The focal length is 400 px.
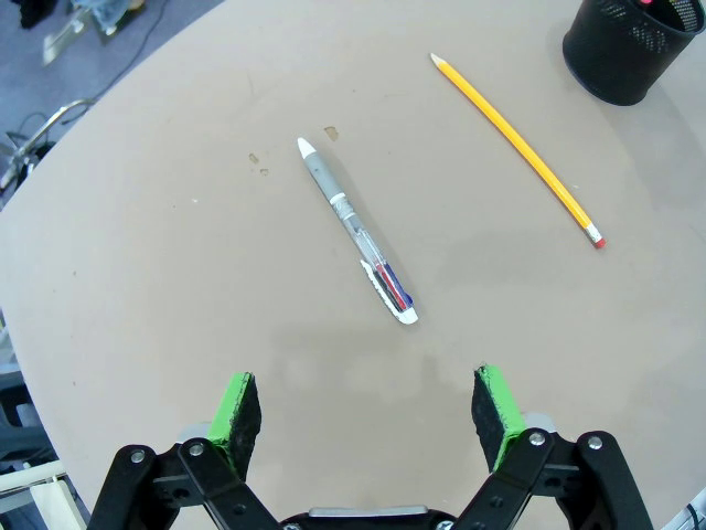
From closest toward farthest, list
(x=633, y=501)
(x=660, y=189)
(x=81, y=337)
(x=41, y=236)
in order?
(x=633, y=501) → (x=660, y=189) → (x=81, y=337) → (x=41, y=236)

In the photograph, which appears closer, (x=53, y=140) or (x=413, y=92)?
(x=413, y=92)

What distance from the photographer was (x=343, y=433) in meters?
0.244

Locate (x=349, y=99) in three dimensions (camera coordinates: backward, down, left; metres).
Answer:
(-0.268, -0.120, 0.002)

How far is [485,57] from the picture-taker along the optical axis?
257 mm

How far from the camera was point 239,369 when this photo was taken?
259mm

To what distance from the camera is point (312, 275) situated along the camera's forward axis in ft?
0.847

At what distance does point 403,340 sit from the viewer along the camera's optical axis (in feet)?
0.804

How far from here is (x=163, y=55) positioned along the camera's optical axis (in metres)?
0.302

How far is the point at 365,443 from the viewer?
0.241 m

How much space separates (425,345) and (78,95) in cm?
199.9

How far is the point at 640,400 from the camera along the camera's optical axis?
21.4 centimetres

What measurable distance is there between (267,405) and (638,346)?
25.6 centimetres

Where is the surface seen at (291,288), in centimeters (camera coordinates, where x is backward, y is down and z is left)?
(-25.9, 1.3, 3.9)

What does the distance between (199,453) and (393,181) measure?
0.206 m

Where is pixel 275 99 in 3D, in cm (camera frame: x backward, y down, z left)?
(-27.7, -12.6, 5.7)

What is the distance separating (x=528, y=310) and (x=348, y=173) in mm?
148

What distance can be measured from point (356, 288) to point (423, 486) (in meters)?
0.137

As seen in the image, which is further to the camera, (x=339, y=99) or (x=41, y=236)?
(x=41, y=236)

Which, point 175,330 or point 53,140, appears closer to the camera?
point 175,330

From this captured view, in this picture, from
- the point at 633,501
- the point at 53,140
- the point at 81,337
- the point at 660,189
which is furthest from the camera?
the point at 53,140

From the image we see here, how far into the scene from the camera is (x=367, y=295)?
25.1cm

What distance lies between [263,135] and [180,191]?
7.6 centimetres
